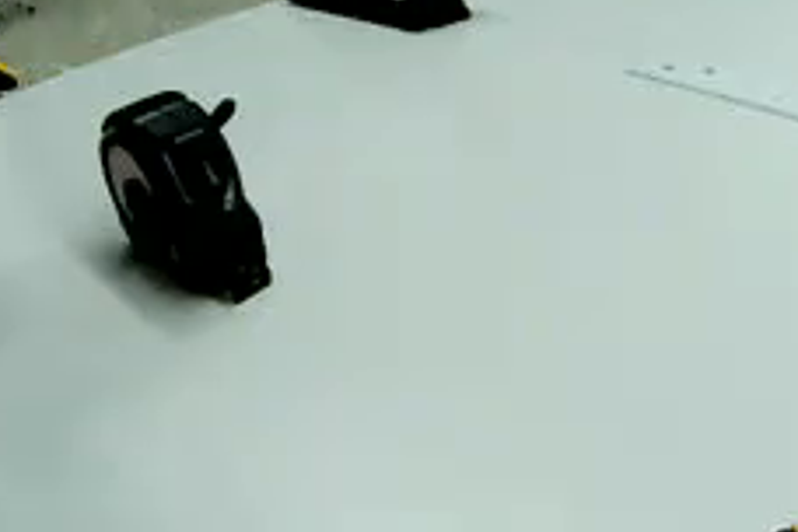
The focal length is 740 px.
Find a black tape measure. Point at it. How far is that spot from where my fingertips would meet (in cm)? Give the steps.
Where the fingertips would meet: pixel (375, 509), depth ≈ 12.5 cm
Black tape measure: pixel (169, 162), depth ≈ 33.4 cm
Ahead = object depth - fingertip depth = 33.4 - 12.5 = 20.9 cm
Right of the fingertips ≈ -8.9 cm
Down from the fingertips ≈ -6.5 cm
Total distance = √(ahead² + right² + down²) = √(20.9² + (-8.9)² + (-6.5)²) = 23.6 cm
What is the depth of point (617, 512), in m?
0.218
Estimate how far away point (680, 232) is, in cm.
35.5
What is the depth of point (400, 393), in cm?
28.1
